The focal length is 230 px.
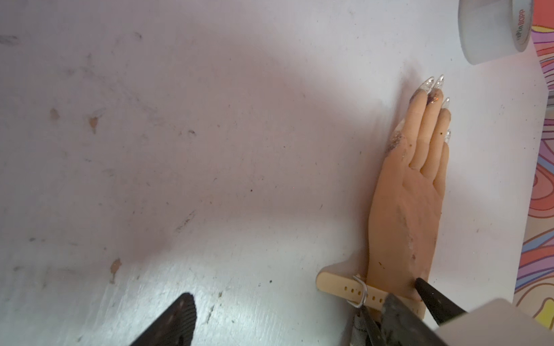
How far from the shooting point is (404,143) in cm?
18.7

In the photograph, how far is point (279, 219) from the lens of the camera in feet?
0.50

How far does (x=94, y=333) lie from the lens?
103 millimetres

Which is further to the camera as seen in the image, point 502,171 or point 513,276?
point 513,276

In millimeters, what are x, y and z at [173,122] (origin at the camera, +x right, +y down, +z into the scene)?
(-51, -23, 115)

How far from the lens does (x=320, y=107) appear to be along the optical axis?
162 mm

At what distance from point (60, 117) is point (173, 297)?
0.303 feet

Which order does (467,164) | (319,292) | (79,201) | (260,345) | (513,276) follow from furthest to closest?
(513,276) → (467,164) → (319,292) → (260,345) → (79,201)

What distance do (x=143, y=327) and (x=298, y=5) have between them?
0.20 m

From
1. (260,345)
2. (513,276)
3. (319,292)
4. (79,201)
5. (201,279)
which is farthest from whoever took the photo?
(513,276)

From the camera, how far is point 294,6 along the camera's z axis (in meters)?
0.15

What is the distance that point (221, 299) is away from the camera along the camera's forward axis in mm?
134

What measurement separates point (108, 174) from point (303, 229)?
0.387ft

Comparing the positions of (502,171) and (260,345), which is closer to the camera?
(260,345)

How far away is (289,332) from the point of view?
6.42 inches

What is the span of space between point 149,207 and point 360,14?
0.20m

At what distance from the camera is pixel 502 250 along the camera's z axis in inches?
17.06

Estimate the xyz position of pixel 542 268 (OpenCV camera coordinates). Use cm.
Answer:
(65.6, 22.1, 53.1)

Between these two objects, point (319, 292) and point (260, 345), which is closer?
point (260, 345)

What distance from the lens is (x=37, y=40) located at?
0.292ft

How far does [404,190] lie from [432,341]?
13.5 centimetres

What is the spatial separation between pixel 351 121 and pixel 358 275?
12.7 cm

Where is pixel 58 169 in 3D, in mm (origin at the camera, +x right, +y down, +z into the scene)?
(-88, -1, 94)
